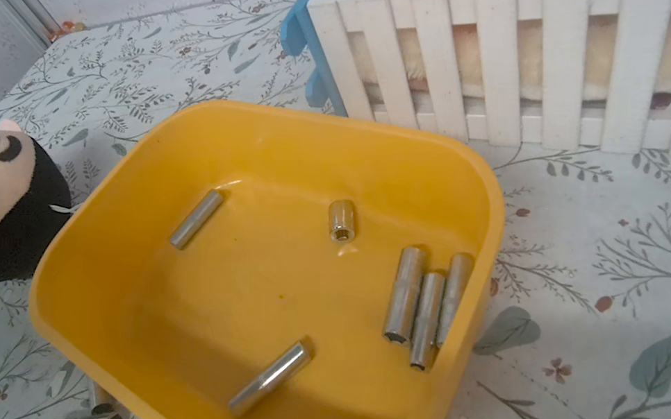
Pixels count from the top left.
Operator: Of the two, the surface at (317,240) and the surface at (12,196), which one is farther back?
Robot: the surface at (12,196)
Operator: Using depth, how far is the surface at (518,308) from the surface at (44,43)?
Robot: approx. 0.834 m
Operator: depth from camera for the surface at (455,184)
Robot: approx. 0.233 m
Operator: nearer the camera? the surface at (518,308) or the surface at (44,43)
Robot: the surface at (518,308)
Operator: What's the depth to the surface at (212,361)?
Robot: approx. 0.273 m
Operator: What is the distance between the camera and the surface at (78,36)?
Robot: approx. 0.668 m
